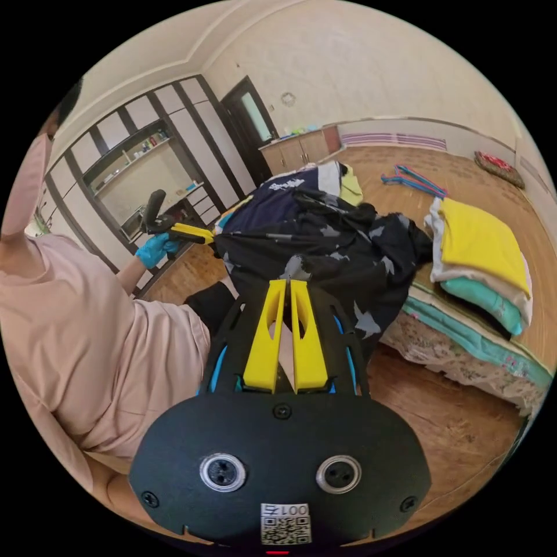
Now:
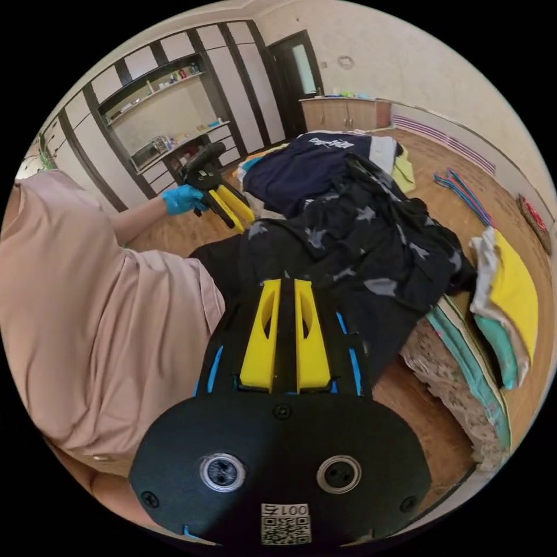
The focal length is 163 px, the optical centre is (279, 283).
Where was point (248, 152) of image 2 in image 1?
[227, 208]
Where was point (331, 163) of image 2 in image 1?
[286, 203]
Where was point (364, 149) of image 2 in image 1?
[313, 181]
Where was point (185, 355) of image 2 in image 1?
[180, 366]
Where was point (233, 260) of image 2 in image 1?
[215, 301]
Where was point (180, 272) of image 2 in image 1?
[175, 314]
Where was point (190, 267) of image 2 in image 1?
[182, 311]
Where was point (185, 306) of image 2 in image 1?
[180, 335]
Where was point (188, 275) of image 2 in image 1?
[181, 316]
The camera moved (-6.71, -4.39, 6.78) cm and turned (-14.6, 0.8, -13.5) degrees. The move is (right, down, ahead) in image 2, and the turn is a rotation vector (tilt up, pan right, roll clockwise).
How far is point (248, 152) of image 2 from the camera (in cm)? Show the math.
Same point in image 1: (227, 208)
Lens distortion: too large to triangulate
Depth ~ 226.8 cm
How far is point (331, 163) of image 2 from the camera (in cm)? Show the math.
Same point in image 1: (286, 203)
Lens distortion: too large to triangulate
Depth ~ 48.4 cm
